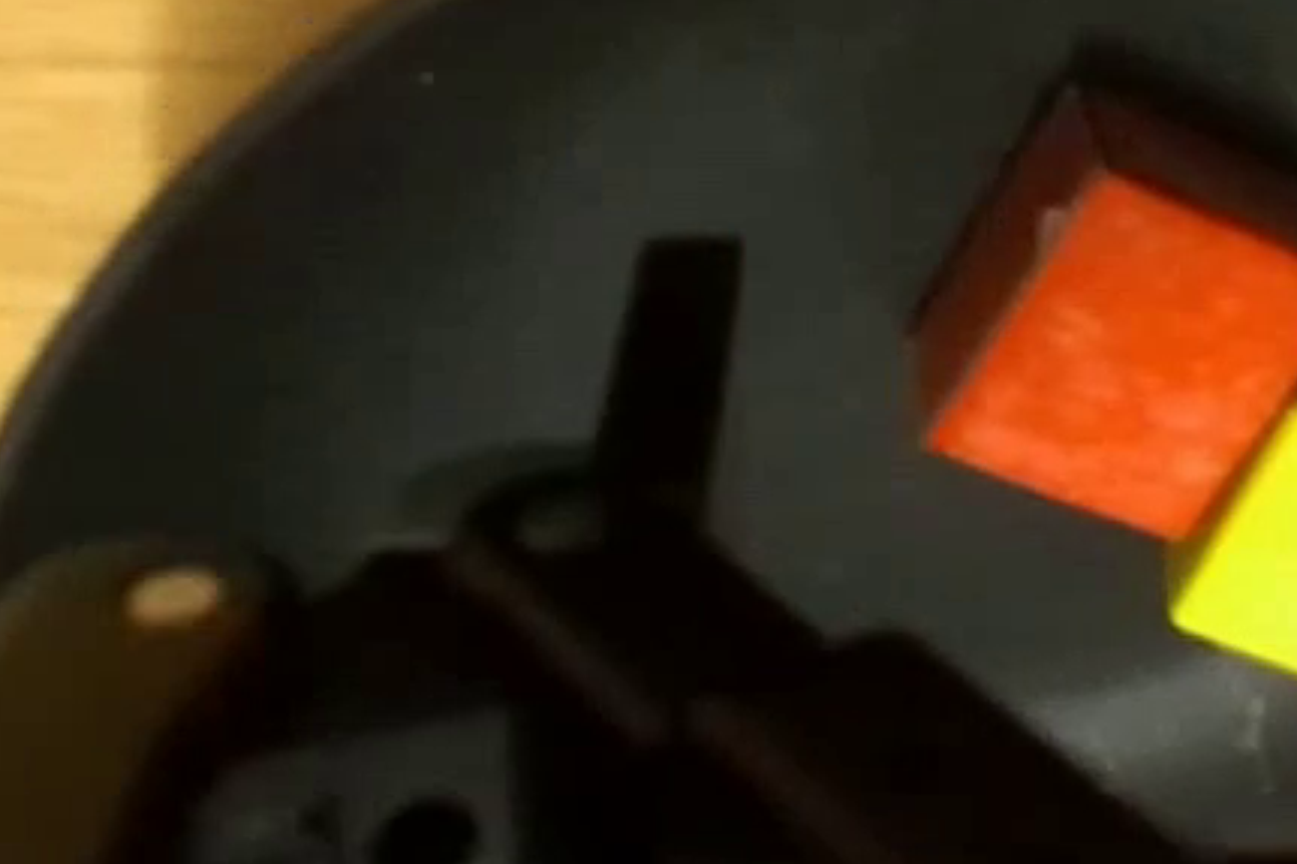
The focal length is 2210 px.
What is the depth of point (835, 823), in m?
0.09
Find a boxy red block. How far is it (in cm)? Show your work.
Position in the image: (1151, 284)
Edge pixels: (1039, 493), (1223, 151)
Span in pixels = sqrt((1223 - 1039)**2 + (493 - 151)**2) = 388 px
Actual span ~ 3.5 cm
Distance = focal length * actual span / span in pixels = 2210 * 3.5 / 388 = 19.9 cm
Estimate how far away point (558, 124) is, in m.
0.19
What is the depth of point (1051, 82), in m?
0.20
